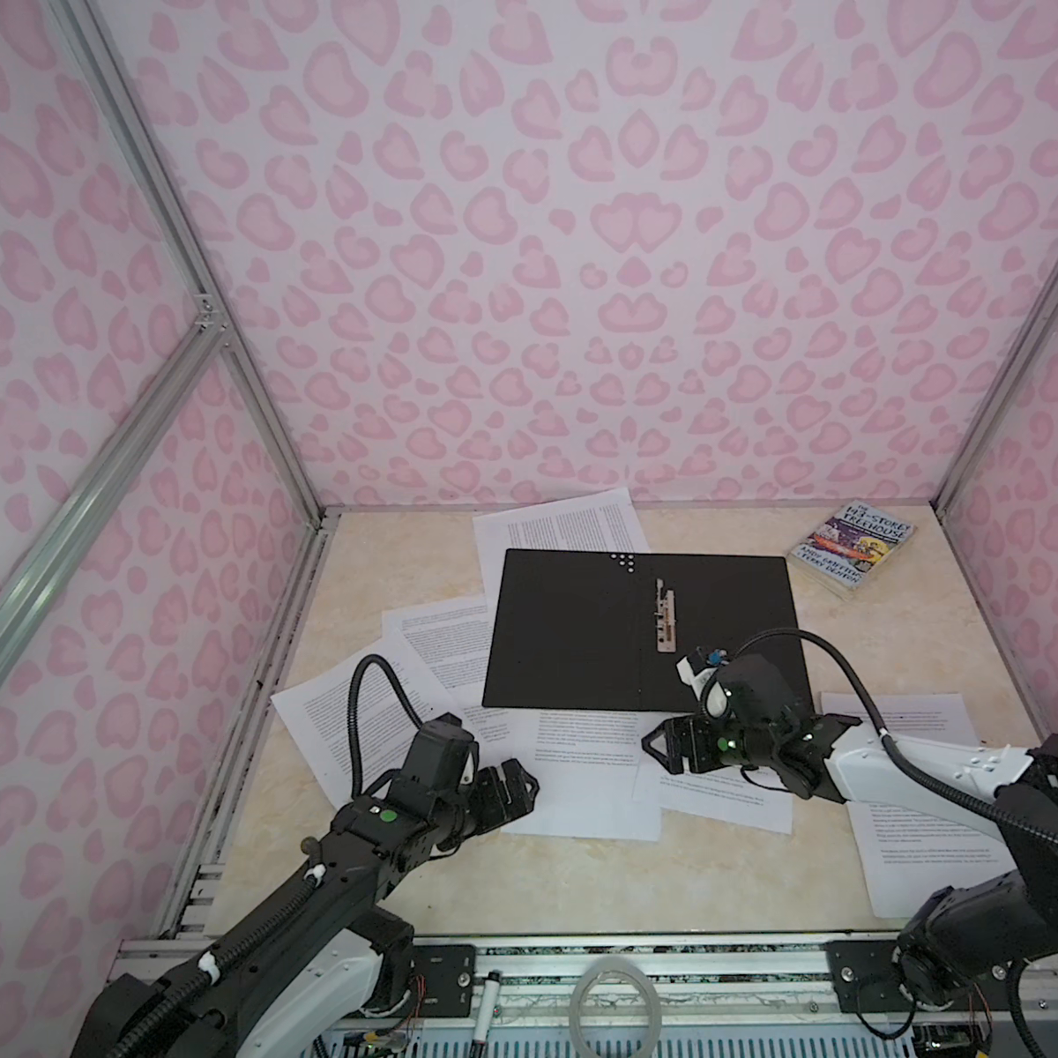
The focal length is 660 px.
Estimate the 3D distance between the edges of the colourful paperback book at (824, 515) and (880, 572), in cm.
14.7
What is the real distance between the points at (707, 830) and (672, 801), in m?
0.058
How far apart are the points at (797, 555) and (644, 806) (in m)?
0.510
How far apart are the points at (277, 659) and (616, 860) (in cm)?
62.0
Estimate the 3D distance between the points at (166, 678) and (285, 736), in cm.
17.1
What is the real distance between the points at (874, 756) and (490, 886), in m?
0.499
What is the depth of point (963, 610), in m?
1.082
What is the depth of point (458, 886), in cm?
81.2
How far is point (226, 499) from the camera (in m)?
1.012
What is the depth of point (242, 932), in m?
0.481
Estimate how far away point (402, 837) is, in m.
0.598
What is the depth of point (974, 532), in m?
1.198
